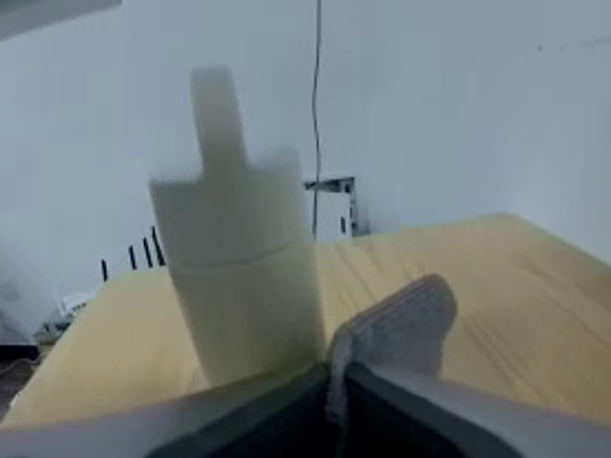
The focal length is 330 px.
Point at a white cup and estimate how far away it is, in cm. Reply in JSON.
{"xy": [237, 255], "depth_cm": 10.6}
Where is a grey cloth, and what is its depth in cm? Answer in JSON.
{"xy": [388, 321], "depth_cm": 11.9}
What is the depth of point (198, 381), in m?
0.23
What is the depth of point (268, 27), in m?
0.90
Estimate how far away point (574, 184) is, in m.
0.37
